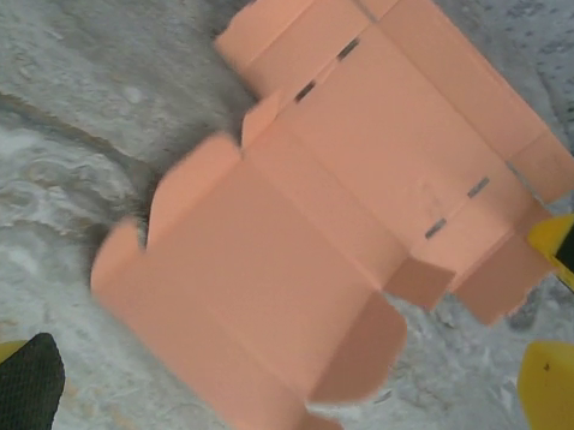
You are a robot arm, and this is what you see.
The picture puts the fold lines near (360,197) at a depth of 362 mm.
The camera's distance to the surface at (432,181) comes out to 357 mm.
Of the surface at (363,109) and the surface at (27,364), the lower depth value goes to the surface at (27,364).
In this image, the depth of the surface at (394,255) is roughly 367 mm.
